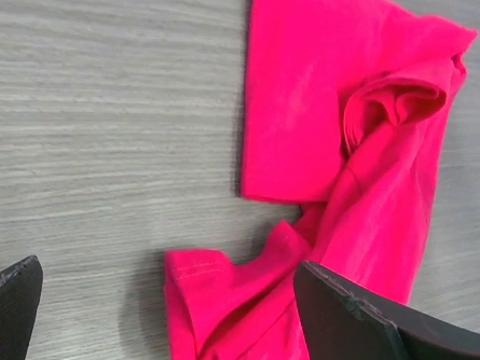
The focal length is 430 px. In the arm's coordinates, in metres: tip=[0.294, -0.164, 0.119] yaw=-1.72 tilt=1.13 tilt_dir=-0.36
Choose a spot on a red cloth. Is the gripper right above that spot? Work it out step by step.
Red cloth: at (356, 79)
Where the gripper would land: (97, 282)
Offset right in the image ~ 0.190 m
Offset up in the image ~ 0.159 m
Image right, in the arm's axes = (cos(yaw), sin(yaw)) = (cos(-1.72), sin(-1.72)) = (-0.149, -0.989)
Image up, in the arm's axes = (-sin(yaw), cos(yaw)) = (0.989, -0.149)
Move = offset right * image right + offset up * image up = 0.190 * (-0.149, -0.989) + 0.159 * (0.989, -0.149) = (0.129, -0.212) m
Target = tip + move = (0.294, -0.164) + (0.129, -0.212) = (0.423, -0.376) m
Length of the move = sqrt(0.129**2 + (-0.212)**2) = 0.248 m
Lined up (within 0.02 m)? 0.248 >= 0.02, so no
